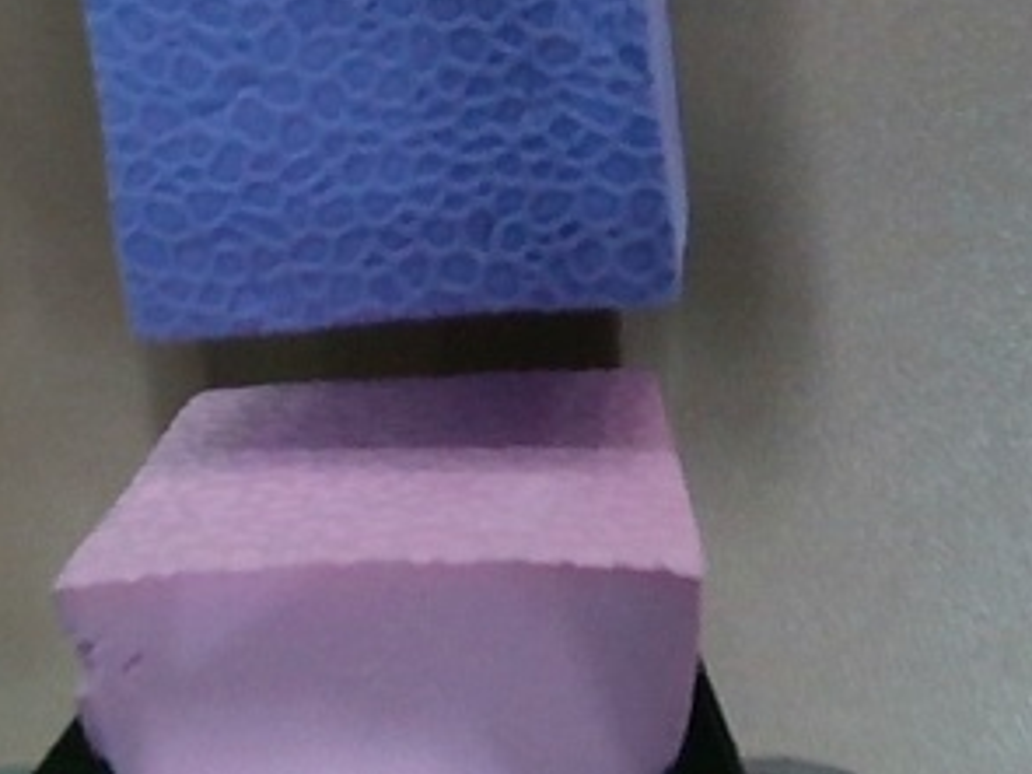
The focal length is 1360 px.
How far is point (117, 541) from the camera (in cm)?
13.2
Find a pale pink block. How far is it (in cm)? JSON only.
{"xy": [379, 618], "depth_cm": 12.6}
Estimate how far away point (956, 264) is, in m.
0.186
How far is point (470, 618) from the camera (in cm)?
12.6
